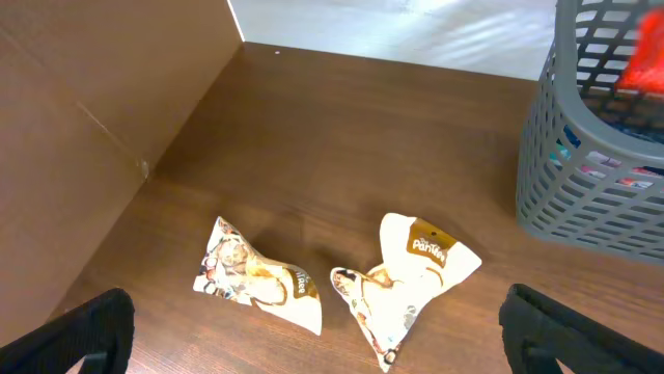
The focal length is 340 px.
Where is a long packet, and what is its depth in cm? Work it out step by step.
Location: (430, 261)
Opposite edges: (358, 321), (439, 229)
Apparent span = √((439 - 358)² + (321 - 229)²) = 123 px
Actual span ≈ 17.3 cm
Distance from the camera = focal length · actual span / apparent span = 340 · 17.3 / 123 = 47.8 cm
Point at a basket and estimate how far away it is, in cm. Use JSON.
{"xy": [582, 216], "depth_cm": 39.7}
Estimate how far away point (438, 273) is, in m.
0.467
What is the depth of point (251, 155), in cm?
66.4
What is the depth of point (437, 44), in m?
0.680
